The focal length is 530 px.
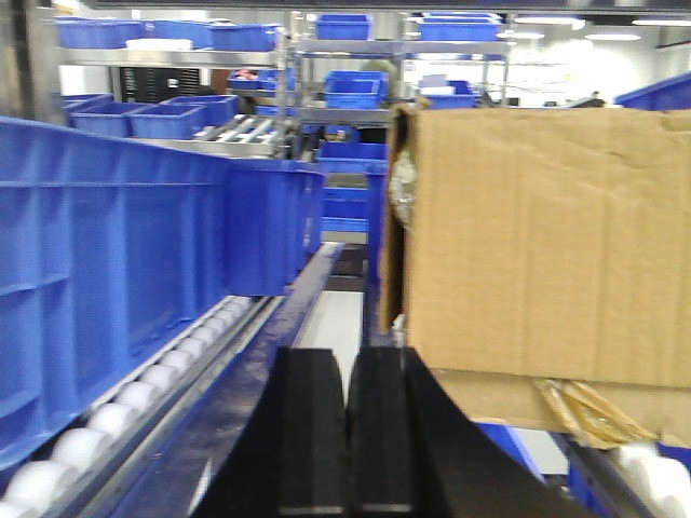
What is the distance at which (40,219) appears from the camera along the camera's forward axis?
263 millimetres

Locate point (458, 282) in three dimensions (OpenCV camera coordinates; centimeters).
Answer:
(6.3, 2.3, 31.1)

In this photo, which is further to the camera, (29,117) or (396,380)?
(29,117)

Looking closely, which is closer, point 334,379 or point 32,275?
point 334,379

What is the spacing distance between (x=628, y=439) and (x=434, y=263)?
0.485 feet

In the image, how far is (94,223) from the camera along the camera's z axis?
0.32 meters

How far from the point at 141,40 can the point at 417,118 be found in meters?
2.49

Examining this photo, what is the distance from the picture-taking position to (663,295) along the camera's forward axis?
0.29 meters

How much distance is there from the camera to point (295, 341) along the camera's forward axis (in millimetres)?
415

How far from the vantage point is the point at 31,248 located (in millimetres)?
255

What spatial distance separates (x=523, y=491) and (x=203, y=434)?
217 mm

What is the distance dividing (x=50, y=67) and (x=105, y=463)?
2.523ft

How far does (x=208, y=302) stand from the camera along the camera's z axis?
534 mm

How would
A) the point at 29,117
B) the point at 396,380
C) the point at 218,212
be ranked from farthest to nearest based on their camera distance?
the point at 29,117, the point at 218,212, the point at 396,380

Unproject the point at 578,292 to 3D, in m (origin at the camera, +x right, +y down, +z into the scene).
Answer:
(0.127, 0.028, 0.301)

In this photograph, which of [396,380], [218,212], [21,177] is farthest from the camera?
[218,212]

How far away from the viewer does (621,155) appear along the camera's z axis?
0.29m

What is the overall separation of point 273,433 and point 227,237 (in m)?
0.55

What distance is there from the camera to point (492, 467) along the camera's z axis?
0.238 feet

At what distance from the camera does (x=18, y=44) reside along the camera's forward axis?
0.81 meters

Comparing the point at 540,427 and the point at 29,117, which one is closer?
the point at 540,427

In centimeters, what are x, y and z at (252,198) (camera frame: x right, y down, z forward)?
(-11.2, -5.0, 61.4)
